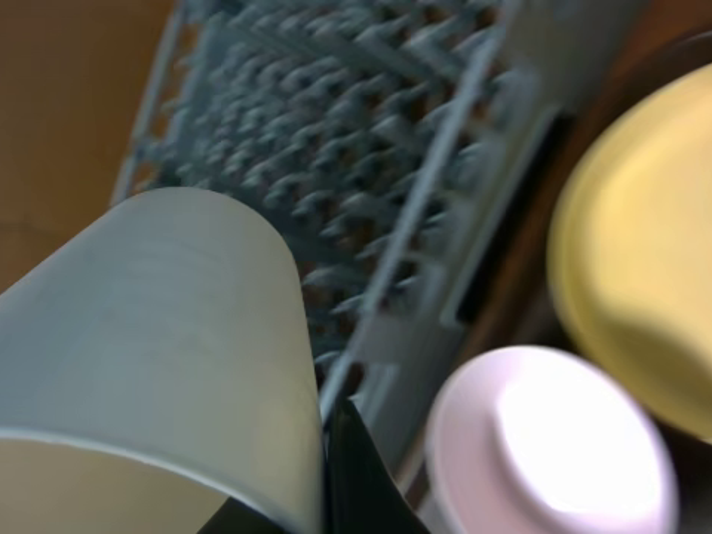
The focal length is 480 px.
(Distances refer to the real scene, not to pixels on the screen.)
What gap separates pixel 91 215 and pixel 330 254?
551mm

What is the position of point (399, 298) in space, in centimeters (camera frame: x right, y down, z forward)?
(2.6, 1.9, 29.5)

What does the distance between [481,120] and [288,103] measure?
0.967 feet

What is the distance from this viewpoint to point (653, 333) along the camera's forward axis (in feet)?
0.876

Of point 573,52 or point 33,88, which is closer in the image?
point 573,52

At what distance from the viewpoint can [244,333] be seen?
79 millimetres

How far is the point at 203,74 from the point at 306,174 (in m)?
0.255

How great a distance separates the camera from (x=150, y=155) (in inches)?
24.37

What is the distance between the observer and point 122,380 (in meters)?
0.059

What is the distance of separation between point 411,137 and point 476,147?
0.377ft

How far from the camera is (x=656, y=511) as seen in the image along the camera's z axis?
0.715ft

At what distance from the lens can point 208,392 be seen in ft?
0.210

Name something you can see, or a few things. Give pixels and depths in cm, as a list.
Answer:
- cup (123, 341): 6.4 cm

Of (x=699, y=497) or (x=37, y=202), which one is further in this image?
(x=37, y=202)

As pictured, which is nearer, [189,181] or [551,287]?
[551,287]

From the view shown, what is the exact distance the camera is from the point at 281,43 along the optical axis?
0.535 m

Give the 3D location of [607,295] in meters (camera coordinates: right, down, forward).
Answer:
(0.141, 0.016, 0.284)

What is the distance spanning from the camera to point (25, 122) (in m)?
0.667
